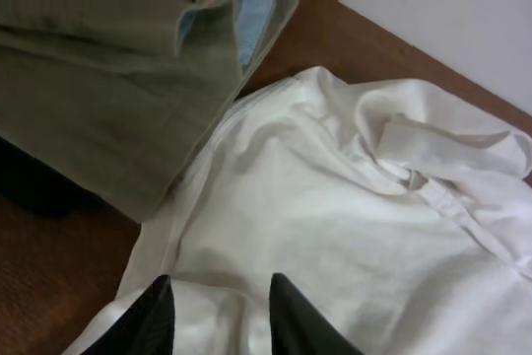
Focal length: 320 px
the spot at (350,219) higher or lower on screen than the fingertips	Higher.
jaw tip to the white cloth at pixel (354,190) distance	5.3 inches.
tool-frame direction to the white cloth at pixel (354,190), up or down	Down.
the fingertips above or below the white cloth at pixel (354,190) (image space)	Below.
